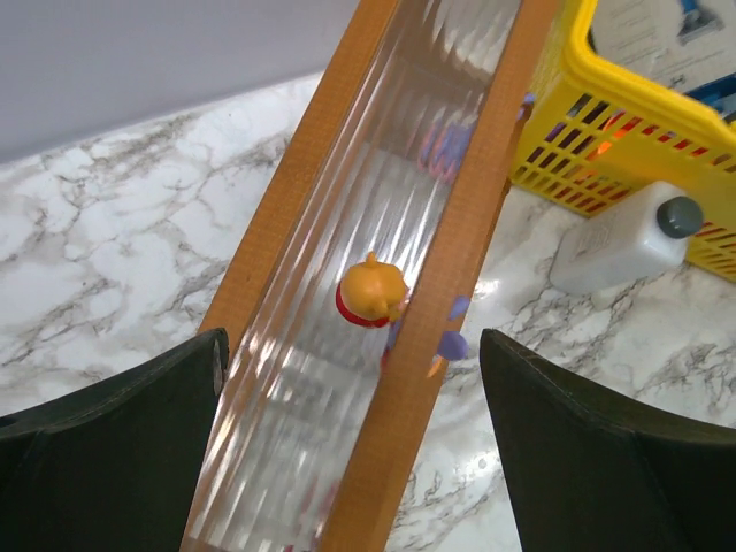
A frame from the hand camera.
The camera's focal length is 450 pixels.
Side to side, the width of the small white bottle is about 82 mm.
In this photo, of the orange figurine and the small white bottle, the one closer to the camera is the orange figurine.
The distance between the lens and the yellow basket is 396 mm.
